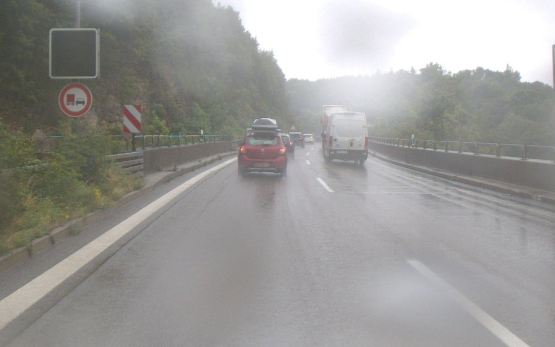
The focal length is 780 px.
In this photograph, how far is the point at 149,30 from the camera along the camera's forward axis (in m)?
17.7

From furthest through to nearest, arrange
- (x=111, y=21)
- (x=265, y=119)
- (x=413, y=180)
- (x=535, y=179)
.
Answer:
(x=413, y=180) → (x=265, y=119) → (x=535, y=179) → (x=111, y=21)

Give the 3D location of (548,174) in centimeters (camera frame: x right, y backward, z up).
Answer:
(680, -1951, -2)

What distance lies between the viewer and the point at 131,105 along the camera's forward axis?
2187 centimetres

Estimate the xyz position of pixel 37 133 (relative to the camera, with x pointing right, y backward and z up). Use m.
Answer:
(-5.38, -17.40, 0.87)

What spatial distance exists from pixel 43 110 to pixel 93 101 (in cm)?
111

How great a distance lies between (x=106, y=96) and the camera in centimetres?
1771

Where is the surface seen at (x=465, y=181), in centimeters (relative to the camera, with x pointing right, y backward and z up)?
(485, -2007, -20)

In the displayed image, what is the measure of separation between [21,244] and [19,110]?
8.71m

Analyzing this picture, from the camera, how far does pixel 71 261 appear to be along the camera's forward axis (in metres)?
9.18

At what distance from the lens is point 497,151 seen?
19.9m

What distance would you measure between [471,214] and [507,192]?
41.4 inches

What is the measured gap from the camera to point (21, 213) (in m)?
10.4

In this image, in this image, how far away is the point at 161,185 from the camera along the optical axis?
58.9 ft

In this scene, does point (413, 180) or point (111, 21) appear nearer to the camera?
point (111, 21)

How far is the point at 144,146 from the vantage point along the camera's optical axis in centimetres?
1784

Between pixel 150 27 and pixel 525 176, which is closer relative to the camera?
pixel 150 27

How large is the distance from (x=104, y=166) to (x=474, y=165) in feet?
30.4

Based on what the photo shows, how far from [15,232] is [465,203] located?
43.3ft

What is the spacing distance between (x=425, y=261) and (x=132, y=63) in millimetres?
10235

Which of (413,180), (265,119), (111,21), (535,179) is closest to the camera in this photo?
(111,21)

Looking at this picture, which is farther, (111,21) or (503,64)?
(503,64)

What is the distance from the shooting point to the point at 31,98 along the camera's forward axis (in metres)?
17.4
